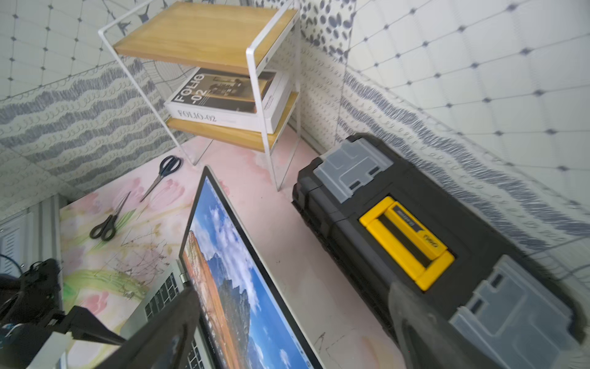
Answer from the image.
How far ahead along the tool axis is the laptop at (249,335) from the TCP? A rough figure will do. 7 cm more.
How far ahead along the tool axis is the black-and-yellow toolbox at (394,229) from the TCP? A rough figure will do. 19 cm more.
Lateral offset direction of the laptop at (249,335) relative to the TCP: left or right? My answer: left.
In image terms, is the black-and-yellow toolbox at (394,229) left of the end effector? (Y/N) N
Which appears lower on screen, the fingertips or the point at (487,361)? The point at (487,361) is lower in the image.
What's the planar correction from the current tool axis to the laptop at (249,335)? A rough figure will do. Aligning the claw with the laptop at (249,335) in the end effector's frame takes 5 cm left and 16 cm down.
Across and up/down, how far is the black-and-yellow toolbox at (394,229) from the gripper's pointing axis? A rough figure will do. It's 16 cm right and 12 cm down in the gripper's frame.
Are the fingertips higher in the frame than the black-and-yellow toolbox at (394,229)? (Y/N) N.
